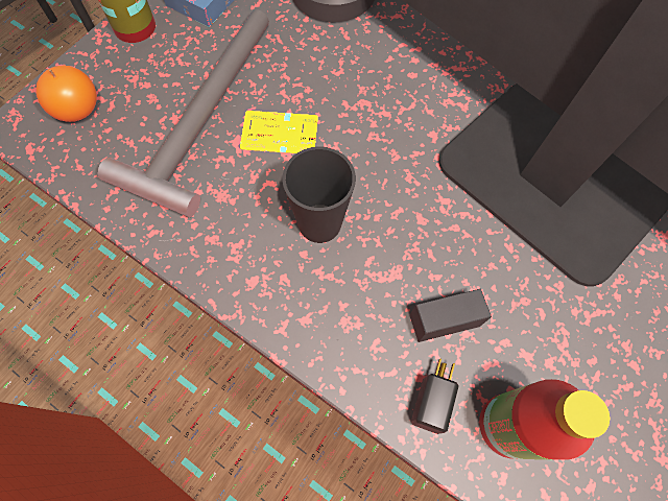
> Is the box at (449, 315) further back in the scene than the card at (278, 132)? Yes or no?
No
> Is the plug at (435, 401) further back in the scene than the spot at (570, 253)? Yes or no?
No
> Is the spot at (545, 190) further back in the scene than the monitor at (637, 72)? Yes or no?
Yes
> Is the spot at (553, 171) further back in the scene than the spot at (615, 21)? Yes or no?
Yes
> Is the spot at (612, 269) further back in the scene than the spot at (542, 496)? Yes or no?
Yes
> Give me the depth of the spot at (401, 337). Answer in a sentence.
It's roughly 50.6 cm from the lens.
